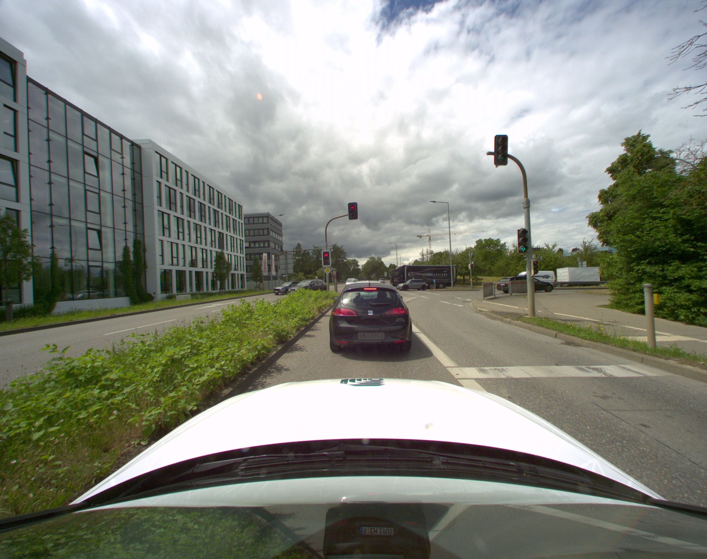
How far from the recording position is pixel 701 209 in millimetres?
9237

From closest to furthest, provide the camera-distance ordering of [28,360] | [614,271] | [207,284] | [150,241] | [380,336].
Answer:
[380,336]
[28,360]
[614,271]
[150,241]
[207,284]

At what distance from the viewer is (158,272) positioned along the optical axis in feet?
102

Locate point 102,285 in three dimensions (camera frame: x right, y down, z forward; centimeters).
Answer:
(-2485, 72, 2573)

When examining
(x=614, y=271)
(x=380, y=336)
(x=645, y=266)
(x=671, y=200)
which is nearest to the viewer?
(x=380, y=336)

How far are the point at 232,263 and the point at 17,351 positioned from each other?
4670cm

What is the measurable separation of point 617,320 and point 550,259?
37723 millimetres

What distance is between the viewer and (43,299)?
2027cm

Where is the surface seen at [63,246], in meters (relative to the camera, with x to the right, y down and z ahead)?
(-29.73, -3.13, 26.70)

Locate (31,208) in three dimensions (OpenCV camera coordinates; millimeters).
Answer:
(-23820, -4983, 19269)

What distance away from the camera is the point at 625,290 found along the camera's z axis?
1082 cm

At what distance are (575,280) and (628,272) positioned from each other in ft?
103

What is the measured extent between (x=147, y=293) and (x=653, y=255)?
4142 centimetres

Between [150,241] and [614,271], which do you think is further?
[150,241]

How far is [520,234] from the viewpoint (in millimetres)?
9047

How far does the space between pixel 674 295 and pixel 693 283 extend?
2.84ft

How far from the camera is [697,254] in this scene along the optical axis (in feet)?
28.7

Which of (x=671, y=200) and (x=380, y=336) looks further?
(x=671, y=200)

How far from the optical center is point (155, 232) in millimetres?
31104

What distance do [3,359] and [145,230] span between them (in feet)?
103

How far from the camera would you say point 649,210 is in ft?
32.6

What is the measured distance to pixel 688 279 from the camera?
8.14m

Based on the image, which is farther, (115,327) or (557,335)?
(115,327)
